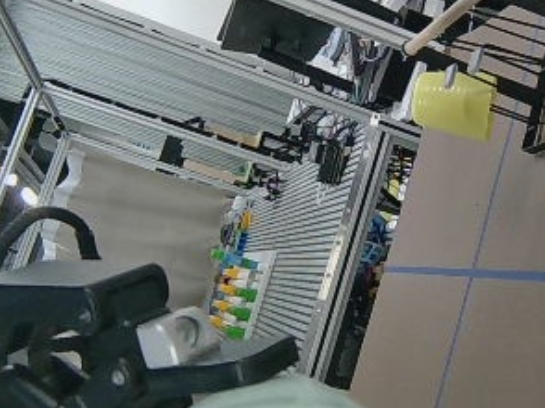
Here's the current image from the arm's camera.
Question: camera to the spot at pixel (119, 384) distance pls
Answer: 268 mm

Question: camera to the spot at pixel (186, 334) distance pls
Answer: 258 mm

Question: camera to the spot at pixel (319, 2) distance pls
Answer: 1430 mm

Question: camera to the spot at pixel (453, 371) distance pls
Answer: 1001 mm

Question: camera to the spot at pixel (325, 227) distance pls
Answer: 2201 mm

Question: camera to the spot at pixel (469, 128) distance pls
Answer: 877 mm

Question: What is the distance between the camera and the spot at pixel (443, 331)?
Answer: 1070 mm

